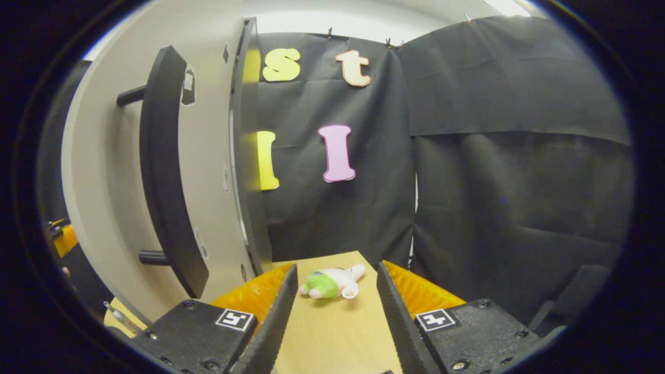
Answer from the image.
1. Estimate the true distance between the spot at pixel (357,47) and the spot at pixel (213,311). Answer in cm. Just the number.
135.2
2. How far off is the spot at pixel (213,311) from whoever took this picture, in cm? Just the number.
6.3
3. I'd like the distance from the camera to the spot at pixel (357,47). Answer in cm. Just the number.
92.8
